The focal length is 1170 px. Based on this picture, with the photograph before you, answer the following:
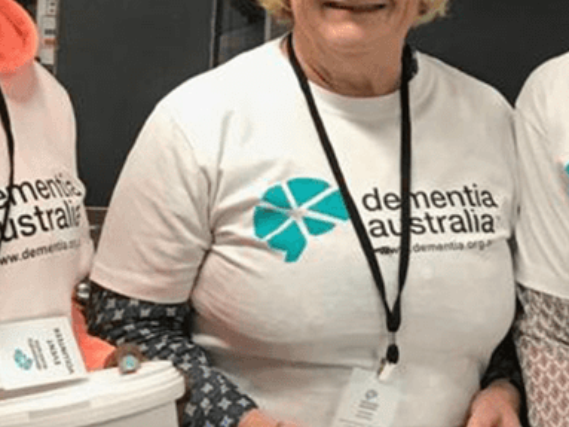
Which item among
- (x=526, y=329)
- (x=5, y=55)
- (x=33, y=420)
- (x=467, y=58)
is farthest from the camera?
(x=467, y=58)

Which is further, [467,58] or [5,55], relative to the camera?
[467,58]

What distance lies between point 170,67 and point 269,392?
922 millimetres

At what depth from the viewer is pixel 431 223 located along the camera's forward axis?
4.96 feet

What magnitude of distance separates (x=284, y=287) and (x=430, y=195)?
0.23 m

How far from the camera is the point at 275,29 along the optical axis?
2295 mm

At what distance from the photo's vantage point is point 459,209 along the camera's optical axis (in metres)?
1.54

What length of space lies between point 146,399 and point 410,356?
0.44m

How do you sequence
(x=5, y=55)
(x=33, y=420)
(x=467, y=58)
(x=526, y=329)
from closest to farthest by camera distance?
(x=33, y=420) < (x=5, y=55) < (x=526, y=329) < (x=467, y=58)

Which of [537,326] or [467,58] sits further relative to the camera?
[467,58]

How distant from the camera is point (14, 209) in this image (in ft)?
4.15

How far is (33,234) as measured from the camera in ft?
4.20

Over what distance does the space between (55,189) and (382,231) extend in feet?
1.36

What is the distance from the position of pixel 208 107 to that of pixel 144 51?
0.80 meters

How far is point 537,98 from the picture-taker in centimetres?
162

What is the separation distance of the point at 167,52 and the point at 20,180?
101cm

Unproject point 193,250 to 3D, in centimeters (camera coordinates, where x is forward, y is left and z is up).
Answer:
(151, 12, -5)

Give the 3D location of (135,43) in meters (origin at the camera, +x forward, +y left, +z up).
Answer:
(2.29, 0.29, 0.33)

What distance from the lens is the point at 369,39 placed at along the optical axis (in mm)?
1495

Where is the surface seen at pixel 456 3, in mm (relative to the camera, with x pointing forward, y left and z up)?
(2046, -305, 370)

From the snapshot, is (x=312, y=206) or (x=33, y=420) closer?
(x=33, y=420)

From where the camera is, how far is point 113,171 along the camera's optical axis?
2378mm

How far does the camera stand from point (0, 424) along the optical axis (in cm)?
110
